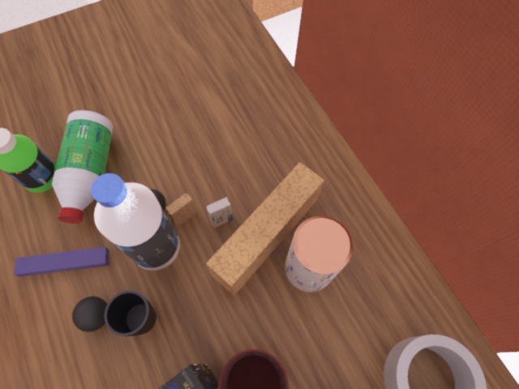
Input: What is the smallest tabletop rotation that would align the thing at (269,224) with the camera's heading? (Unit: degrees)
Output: 38
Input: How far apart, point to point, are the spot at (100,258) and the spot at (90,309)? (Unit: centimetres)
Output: 8
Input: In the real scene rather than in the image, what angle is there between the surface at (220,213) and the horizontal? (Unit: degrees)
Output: 89
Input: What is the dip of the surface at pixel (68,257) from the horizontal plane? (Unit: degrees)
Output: 0
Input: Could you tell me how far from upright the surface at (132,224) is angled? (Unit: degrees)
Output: 28
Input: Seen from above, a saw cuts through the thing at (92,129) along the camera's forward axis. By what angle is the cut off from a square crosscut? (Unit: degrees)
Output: 90
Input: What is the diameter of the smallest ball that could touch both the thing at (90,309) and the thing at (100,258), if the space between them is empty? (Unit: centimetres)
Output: 4
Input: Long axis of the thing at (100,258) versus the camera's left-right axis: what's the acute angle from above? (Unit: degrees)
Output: 8
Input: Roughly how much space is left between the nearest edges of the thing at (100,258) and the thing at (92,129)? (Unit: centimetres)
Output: 4
